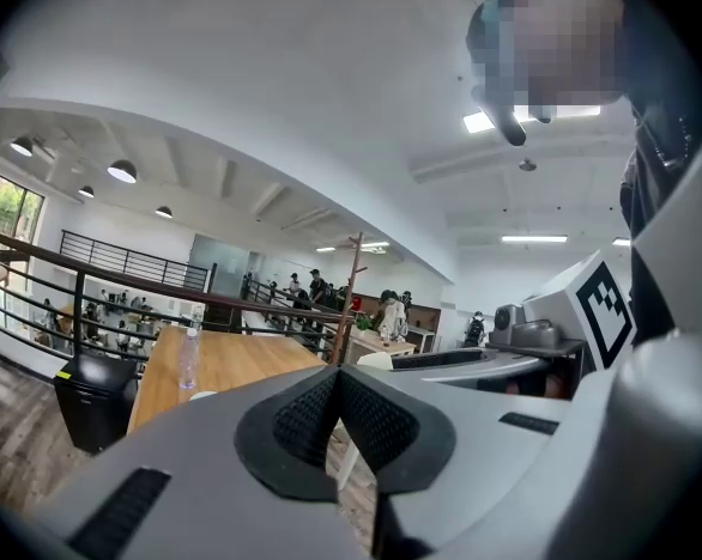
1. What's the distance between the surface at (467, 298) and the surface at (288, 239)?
568cm
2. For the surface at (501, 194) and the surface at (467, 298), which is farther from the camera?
the surface at (467, 298)
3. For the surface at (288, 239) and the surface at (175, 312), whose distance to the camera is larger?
the surface at (288, 239)
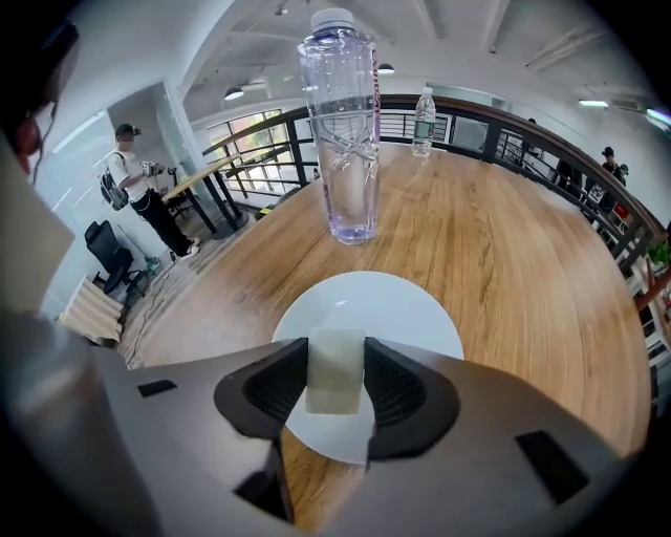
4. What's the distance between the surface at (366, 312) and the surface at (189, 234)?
281cm
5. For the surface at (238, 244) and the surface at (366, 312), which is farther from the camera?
the surface at (238, 244)
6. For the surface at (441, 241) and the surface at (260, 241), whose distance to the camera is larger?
the surface at (260, 241)
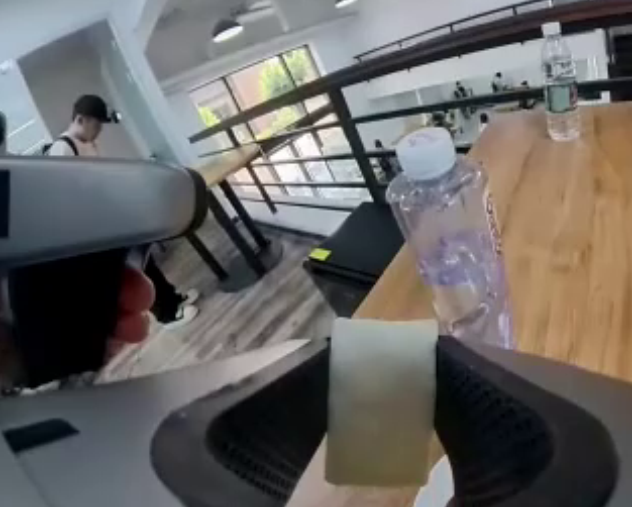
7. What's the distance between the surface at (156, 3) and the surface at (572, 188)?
273cm
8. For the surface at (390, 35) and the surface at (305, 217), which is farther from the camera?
the surface at (390, 35)
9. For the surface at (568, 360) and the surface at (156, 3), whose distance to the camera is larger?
the surface at (156, 3)
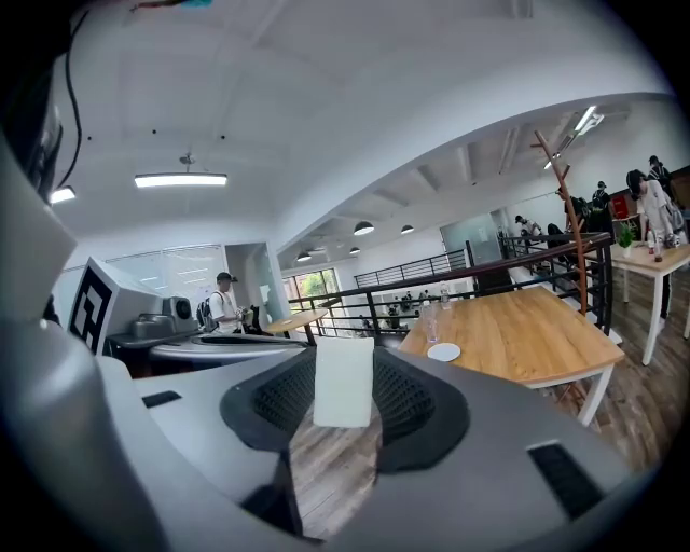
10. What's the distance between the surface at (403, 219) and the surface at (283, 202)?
470cm
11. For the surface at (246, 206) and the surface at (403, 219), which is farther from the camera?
the surface at (403, 219)
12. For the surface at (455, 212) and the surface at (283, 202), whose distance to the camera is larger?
the surface at (455, 212)
